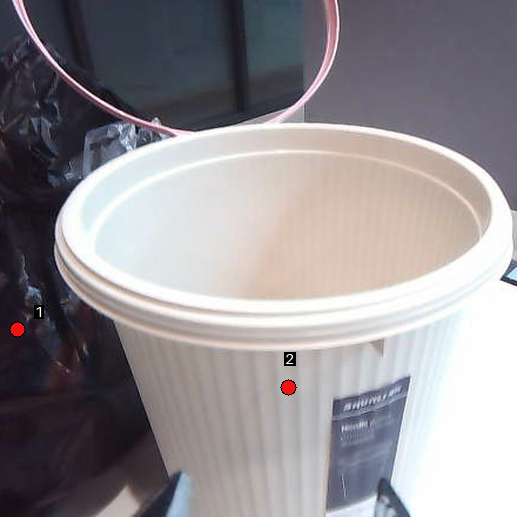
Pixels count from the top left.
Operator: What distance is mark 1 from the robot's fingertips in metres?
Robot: 0.320
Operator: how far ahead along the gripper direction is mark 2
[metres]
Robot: 0.117
